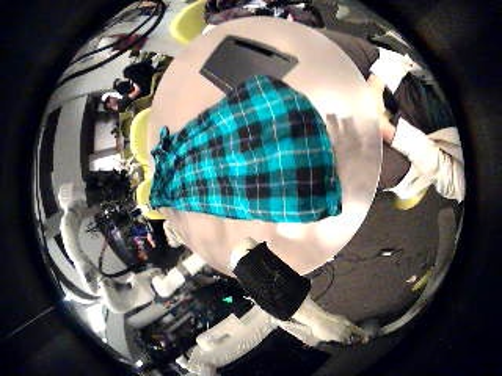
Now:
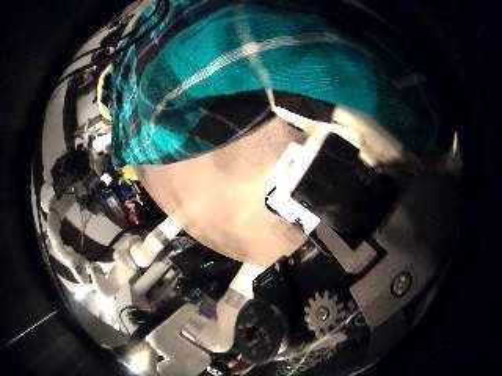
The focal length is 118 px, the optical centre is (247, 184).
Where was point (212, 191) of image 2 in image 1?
[256, 230]
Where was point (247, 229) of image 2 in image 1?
[274, 250]
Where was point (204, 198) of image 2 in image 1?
[249, 234]
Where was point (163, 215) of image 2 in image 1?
[174, 256]
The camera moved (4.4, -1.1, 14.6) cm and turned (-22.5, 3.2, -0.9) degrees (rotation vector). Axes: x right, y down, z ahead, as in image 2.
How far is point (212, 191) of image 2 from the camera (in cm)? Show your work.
Match in image 1: (256, 230)
Lens distortion: small
With the camera's turn undone = (256, 230) rotated by (22.5, -3.2, 0.9) degrees = (249, 182)
Parallax in x = 249 - 212 = 37 px
Pixels from centre = 249 - 247 = 2 px
Depth = (focal length * move right - pixels from centre * move ahead) / parallax = (118 * 4.4 - 2 * 14.6) / 37 = (519.2 - 29.2) / 37 = 490 / 37 = 13.2 cm
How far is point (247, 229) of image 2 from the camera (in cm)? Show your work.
Match in image 1: (274, 250)
Lens distortion: too large to triangulate
Estimated depth ~ 13.9 cm
